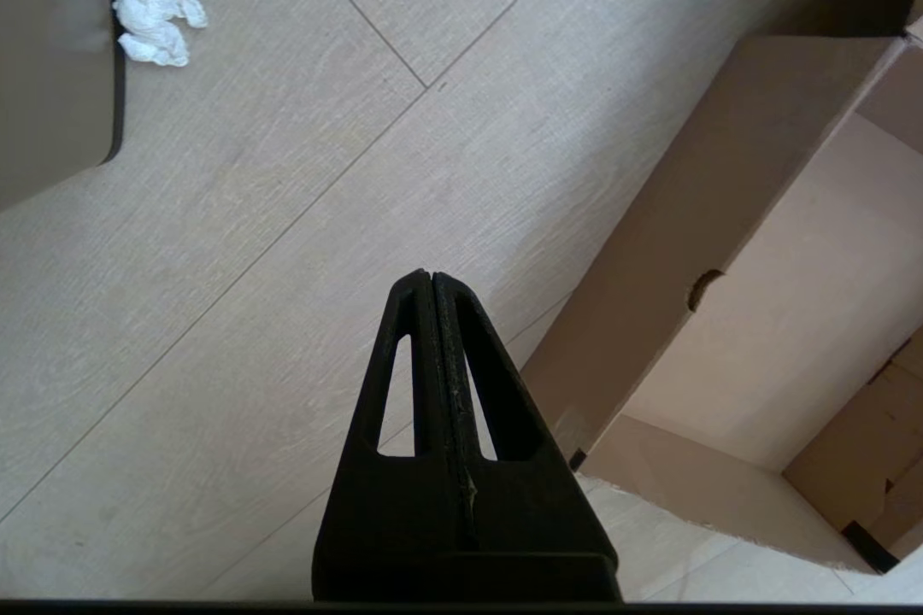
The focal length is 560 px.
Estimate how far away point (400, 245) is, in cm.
44.8
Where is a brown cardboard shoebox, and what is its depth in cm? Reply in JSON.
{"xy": [726, 372], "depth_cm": 52.2}
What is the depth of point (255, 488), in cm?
54.5
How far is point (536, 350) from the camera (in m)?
0.497
